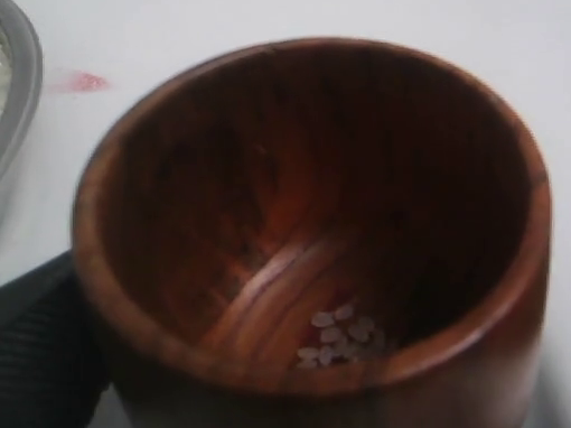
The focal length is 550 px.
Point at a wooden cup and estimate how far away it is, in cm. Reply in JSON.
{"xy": [299, 188], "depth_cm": 12.1}
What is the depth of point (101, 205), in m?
0.074
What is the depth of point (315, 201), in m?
0.124
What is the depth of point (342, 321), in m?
0.119
